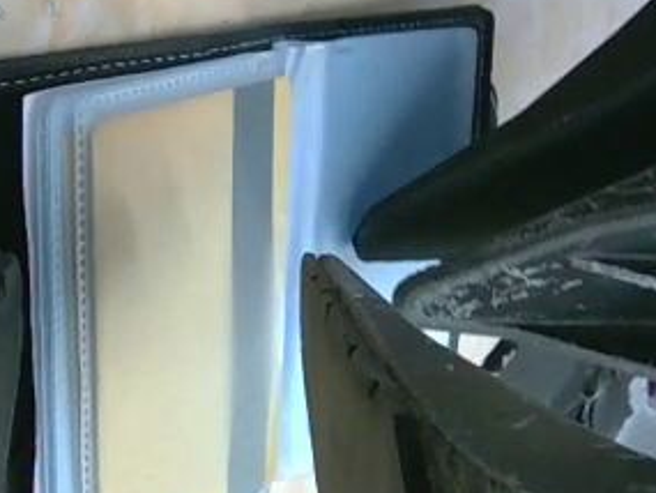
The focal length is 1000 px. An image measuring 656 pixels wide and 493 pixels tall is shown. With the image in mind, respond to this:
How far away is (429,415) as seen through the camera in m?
0.09

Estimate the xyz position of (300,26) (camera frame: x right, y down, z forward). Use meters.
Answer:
(-0.006, -0.045, 0.202)

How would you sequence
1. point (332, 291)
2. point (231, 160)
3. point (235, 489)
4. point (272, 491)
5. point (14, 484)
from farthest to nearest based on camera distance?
1. point (272, 491)
2. point (235, 489)
3. point (231, 160)
4. point (14, 484)
5. point (332, 291)

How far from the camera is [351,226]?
0.734 feet

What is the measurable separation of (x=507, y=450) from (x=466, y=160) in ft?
0.45

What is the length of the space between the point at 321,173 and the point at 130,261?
2.26 inches

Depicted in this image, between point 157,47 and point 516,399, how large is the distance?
0.10 meters

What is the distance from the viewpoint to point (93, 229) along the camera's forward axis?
0.507 feet

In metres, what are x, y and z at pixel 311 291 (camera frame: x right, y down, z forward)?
(-0.003, 0.006, 0.136)

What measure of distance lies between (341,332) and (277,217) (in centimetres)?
8.5

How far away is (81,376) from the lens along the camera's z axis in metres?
0.16

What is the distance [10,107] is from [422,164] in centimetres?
12.5

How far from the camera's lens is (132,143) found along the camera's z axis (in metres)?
0.16

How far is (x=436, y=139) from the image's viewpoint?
0.25 meters

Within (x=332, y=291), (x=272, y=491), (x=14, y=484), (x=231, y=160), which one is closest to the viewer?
(x=332, y=291)

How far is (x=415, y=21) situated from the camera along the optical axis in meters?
0.23

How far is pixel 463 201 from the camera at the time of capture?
217 mm

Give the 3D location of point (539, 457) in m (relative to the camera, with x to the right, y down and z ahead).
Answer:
(0.016, 0.016, 0.081)

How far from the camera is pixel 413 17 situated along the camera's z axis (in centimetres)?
22.8

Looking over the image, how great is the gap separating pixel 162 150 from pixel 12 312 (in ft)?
0.14

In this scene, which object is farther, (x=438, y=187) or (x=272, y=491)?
(x=272, y=491)

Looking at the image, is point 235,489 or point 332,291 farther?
point 235,489

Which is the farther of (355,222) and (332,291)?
(355,222)
